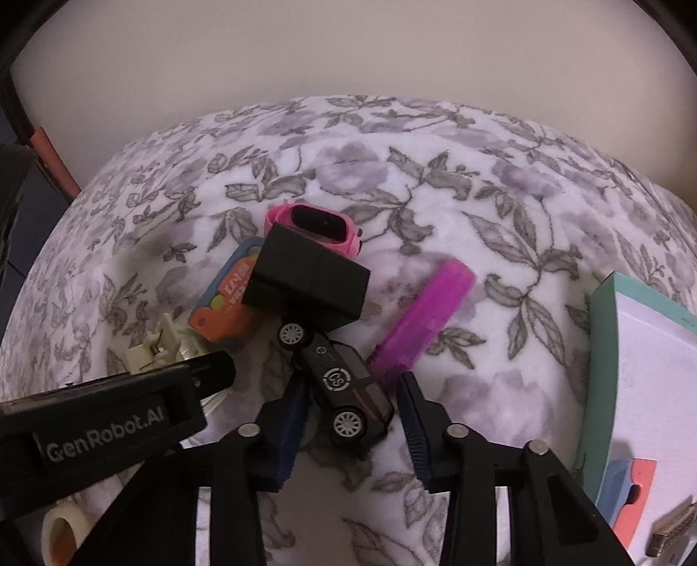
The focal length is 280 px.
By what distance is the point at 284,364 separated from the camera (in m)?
0.139

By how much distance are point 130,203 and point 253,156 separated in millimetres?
192

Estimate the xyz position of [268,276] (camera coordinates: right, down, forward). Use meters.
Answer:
(-0.031, -0.003, 0.105)

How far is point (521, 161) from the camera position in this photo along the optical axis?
0.205 meters

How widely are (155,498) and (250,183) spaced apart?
238 mm

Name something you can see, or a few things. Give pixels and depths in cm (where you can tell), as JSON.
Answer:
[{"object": "tape roll", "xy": [61, 533]}, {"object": "dark toy car", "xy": [345, 389], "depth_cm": 10.2}, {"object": "black USB charger", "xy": [309, 280], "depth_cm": 11.2}, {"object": "teal-rimmed white box", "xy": [602, 348]}, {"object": "pink watch", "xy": [318, 226], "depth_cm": 17.3}, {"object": "purple bar", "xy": [426, 321], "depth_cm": 13.3}]

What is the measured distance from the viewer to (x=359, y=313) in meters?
0.120

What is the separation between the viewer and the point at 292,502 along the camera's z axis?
10.0 centimetres

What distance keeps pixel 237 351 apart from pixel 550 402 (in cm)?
17.5

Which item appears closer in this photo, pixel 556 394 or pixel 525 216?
pixel 556 394

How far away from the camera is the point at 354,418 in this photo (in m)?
0.095

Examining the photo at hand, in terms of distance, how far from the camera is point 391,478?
0.102 m

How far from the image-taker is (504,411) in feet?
0.360

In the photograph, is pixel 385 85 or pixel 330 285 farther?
pixel 385 85

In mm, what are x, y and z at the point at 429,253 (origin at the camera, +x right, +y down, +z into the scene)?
(49, -18, 164)

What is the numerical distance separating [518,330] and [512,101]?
1.020ft

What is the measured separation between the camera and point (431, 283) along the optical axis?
0.145 m

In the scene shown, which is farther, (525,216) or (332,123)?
(332,123)
